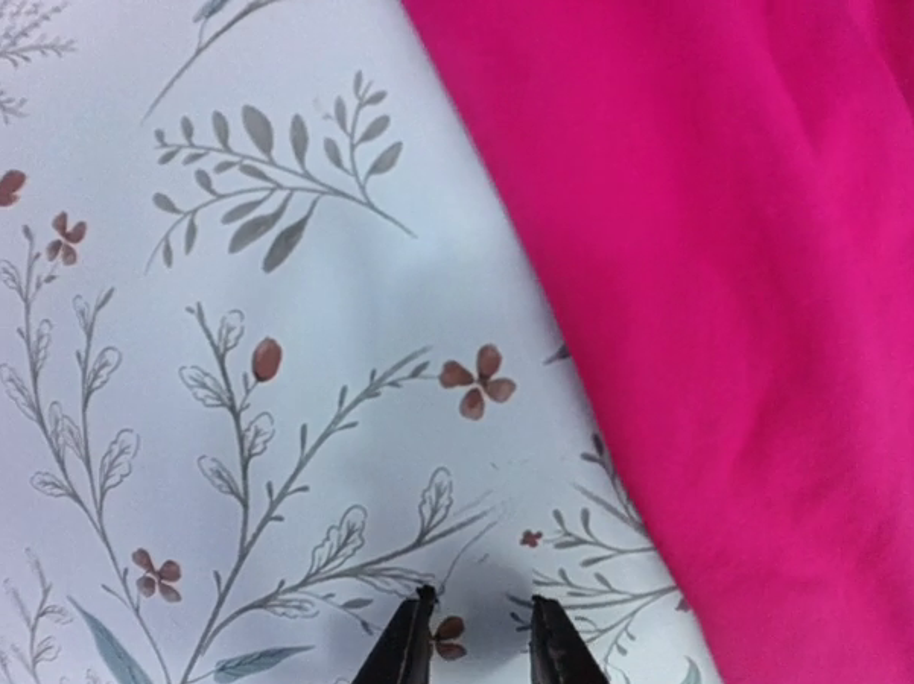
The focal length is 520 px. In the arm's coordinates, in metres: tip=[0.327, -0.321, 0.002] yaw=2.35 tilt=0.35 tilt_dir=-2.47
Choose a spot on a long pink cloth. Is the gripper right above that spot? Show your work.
Long pink cloth: pixel (732, 181)
Going straight down, the gripper lands at: (480, 615)
Offset right in the picture ≈ 0.046 m
Offset up in the picture ≈ 0.084 m
Picture right, in the arm's axes = (cos(yaw), sin(yaw)) = (cos(2.35), sin(2.35)) = (-0.703, 0.711)
Picture up, in the arm's axes = (-sin(yaw), cos(yaw)) = (-0.711, -0.703)
Move = offset right · picture right + offset up · picture up = 0.046 · (-0.703, 0.711) + 0.084 · (-0.711, -0.703) = (-0.092, -0.026) m
Goal = tip + move = (0.327, -0.321) + (-0.092, -0.026) = (0.235, -0.347) m
Distance to move = √((-0.092)² + (-0.026)²) = 0.096 m
Lined up (within 0.02 m)? 0.096 ≥ 0.02, so no
